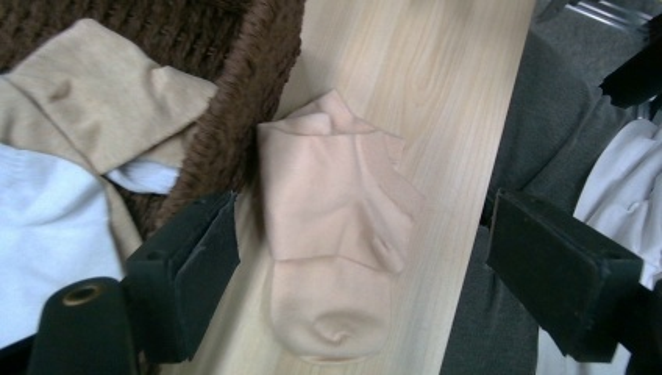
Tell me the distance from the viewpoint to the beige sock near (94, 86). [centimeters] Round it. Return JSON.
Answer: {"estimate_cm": 20}
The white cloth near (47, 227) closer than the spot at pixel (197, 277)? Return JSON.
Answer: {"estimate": false}
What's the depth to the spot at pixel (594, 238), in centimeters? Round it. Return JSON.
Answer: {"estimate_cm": 7}
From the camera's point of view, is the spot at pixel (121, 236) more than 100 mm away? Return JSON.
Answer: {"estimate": true}
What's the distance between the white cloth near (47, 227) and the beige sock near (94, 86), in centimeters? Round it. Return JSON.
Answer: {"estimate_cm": 9}
